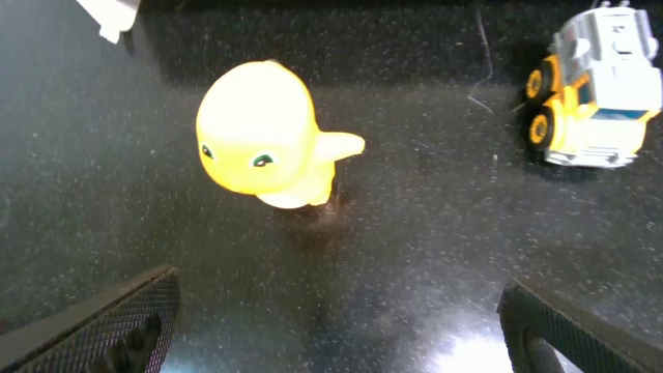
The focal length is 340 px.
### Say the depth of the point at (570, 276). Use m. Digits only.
0.239

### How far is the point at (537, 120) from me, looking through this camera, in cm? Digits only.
26.4

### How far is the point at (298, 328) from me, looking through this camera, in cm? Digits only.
24.7

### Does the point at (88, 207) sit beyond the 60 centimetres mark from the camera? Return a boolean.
False

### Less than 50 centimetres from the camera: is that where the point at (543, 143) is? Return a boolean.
True

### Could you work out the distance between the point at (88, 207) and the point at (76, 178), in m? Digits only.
0.036

